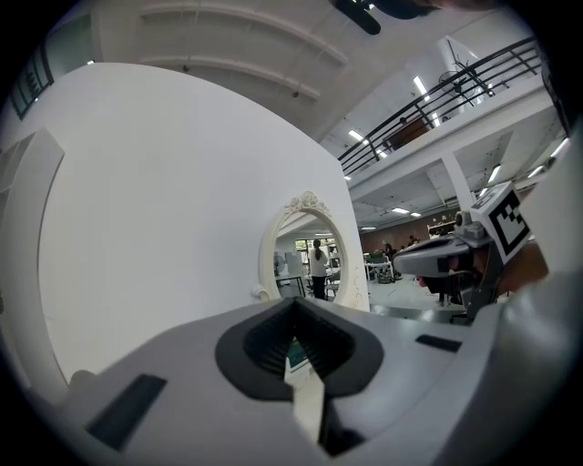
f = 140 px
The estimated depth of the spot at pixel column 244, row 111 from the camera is 0.690 metres.
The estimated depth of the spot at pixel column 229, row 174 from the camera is 0.568 metres.
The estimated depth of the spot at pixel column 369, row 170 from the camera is 2.616 metres.
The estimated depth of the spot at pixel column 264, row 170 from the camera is 0.665 metres.
